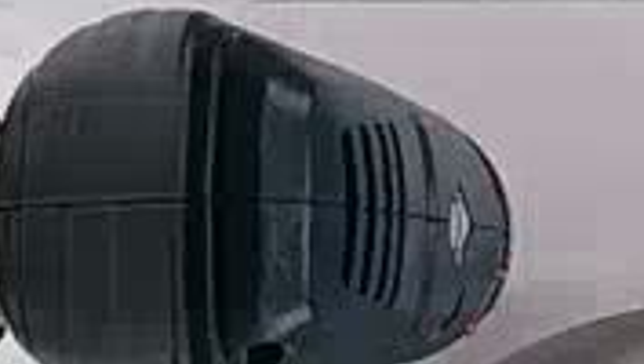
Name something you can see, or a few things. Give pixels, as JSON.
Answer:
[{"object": "drill", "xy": [332, 223]}]

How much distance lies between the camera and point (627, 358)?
0.774 feet

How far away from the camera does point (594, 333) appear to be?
0.800ft

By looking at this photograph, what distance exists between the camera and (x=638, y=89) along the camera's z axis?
301 mm

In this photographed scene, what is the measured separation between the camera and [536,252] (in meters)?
0.309

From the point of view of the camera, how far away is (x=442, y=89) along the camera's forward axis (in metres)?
0.310

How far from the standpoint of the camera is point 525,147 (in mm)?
308

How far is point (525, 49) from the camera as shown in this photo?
0.305 m
